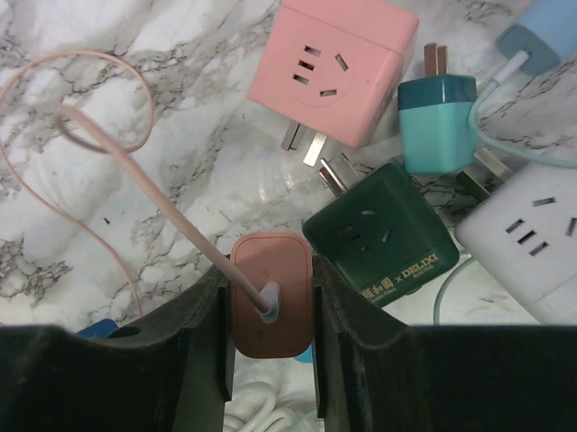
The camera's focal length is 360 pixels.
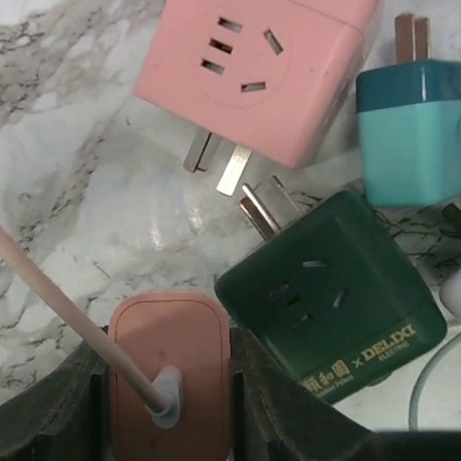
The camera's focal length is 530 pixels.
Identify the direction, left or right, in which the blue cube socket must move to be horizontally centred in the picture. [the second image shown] Left
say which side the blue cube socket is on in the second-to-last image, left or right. Right
